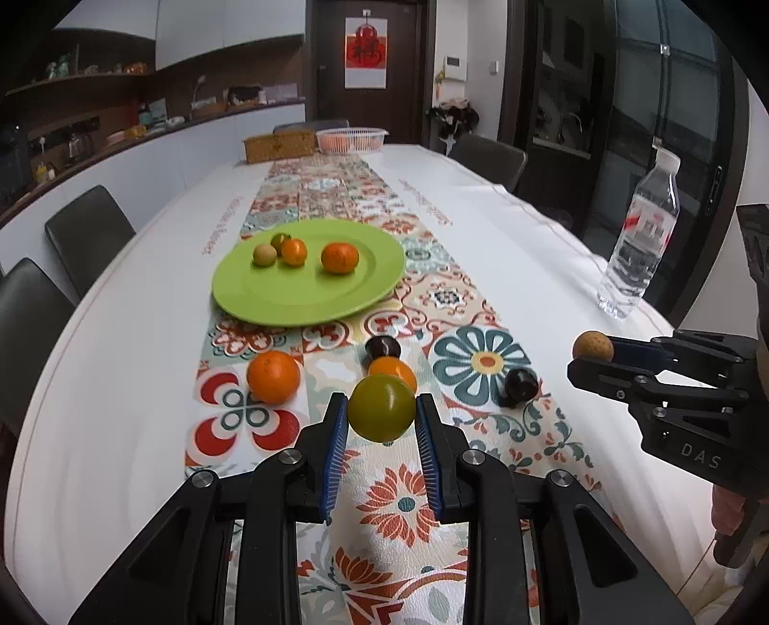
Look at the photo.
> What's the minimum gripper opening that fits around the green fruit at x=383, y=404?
Somewhere near 3 cm.
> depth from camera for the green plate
Somewhere near 29 cm.
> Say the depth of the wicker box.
Looks like 83 cm.
